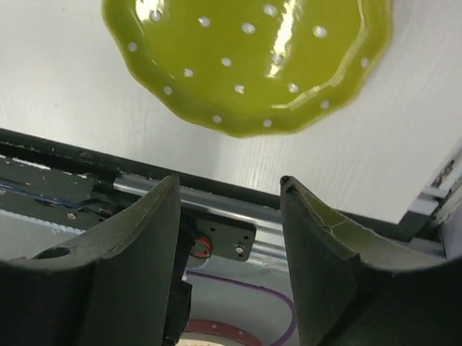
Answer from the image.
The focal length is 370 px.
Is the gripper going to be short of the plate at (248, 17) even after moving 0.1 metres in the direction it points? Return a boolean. True
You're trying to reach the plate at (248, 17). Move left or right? It's right for the plate at (248, 17).
